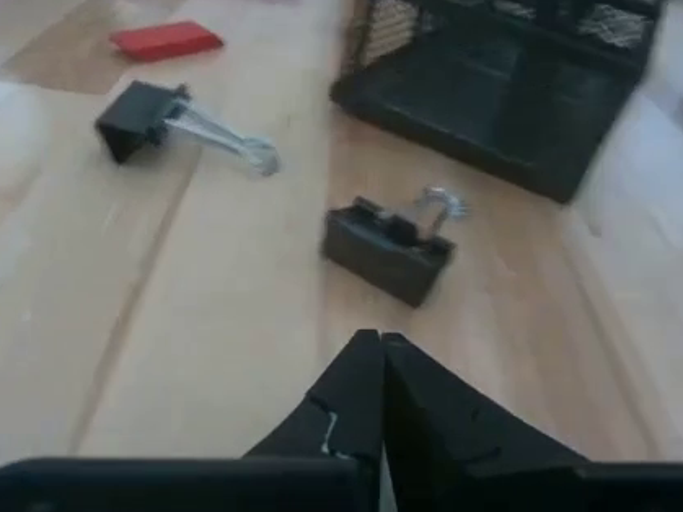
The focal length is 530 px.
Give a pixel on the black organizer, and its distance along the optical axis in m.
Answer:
(507, 62), 0.283 m

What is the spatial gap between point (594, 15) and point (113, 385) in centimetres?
26.8

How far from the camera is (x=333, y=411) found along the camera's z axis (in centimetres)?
7.0

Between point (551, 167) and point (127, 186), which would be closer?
point (127, 186)

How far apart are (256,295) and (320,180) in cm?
6.0

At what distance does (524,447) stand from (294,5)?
0.32 m

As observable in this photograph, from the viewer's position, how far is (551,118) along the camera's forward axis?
23.7cm

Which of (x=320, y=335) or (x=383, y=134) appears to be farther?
(x=383, y=134)

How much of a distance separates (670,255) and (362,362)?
0.471ft

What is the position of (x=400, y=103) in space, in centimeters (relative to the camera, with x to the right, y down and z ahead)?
(2.4, -6.2, 21.7)

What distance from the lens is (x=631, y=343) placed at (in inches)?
5.71

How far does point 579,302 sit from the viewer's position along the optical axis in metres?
0.15

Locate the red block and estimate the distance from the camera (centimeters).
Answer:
(168,38), 23.7 centimeters

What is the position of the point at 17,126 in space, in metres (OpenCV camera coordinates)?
(-0.110, -0.044, 0.175)

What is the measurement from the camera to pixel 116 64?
0.729 ft

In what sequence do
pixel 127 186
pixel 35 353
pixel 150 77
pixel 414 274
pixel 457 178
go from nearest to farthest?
pixel 35 353 < pixel 414 274 < pixel 127 186 < pixel 457 178 < pixel 150 77

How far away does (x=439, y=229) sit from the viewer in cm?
16.9

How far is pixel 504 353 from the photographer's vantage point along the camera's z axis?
0.14 meters

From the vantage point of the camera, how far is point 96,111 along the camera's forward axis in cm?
19.0
